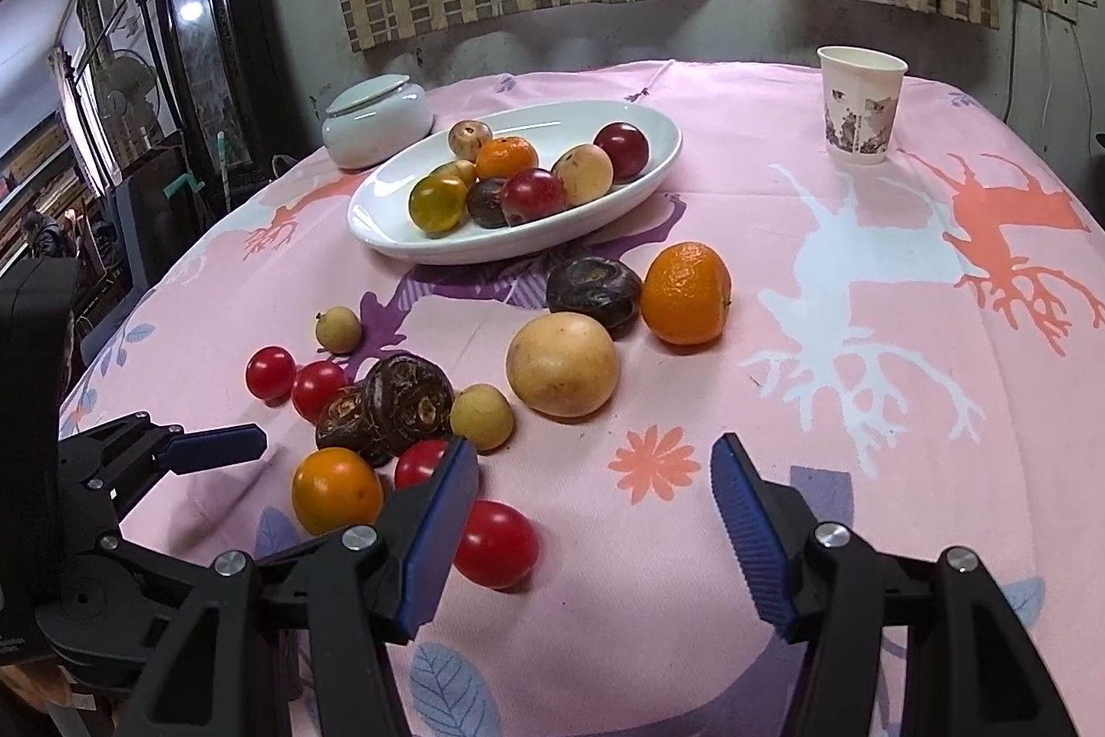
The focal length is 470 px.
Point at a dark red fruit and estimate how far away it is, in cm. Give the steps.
Pixel: (532, 195)
Edge pixels: (500, 204), (562, 185)
Size in pixels = sqrt((562 - 500)**2 + (204 - 185)**2) = 65 px
True size ~ 3.8 cm
Depth = focal length * true size / size in pixels = 470 * 3.8 / 65 = 27.5 cm
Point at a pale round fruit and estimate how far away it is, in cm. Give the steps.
Pixel: (562, 365)
Edge pixels: (506, 365), (618, 365)
Size in pixels = 618 - 506 = 112 px
True size ~ 4.5 cm
Depth = focal length * true size / size in pixels = 470 * 4.5 / 112 = 18.9 cm
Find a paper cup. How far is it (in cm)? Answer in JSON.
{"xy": [861, 80], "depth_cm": 26.3}
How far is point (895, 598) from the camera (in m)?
0.061
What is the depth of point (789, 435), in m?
0.164
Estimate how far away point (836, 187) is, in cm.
28.9
